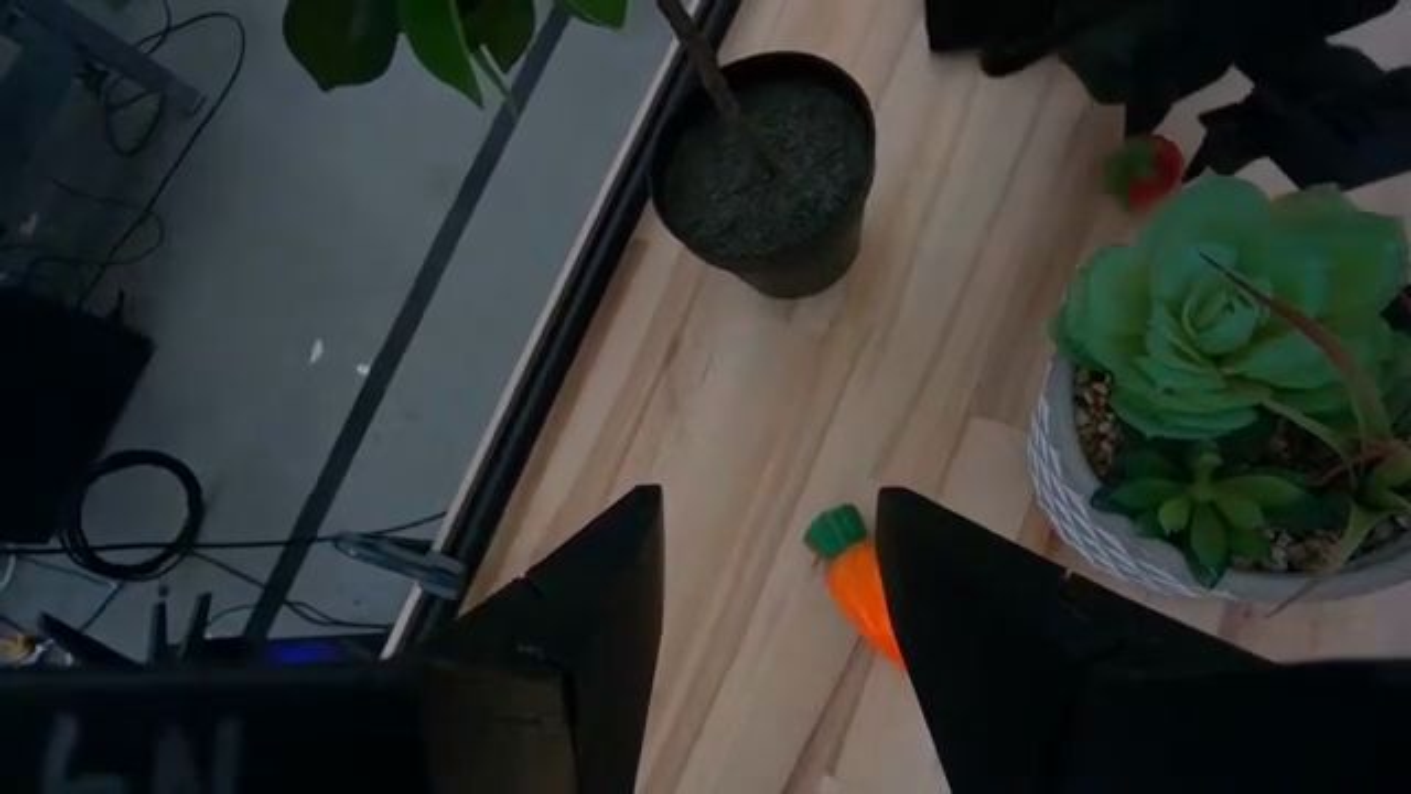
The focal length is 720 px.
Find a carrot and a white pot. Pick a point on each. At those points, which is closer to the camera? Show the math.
Carrot: at (834, 537), depth ≈ 36.8 cm
White pot: at (1125, 554), depth ≈ 25.5 cm
Comparison: 25.5 < 36.8
Answer: white pot
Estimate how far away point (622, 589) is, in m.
0.075
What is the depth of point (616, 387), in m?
0.462
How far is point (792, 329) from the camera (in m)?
0.432
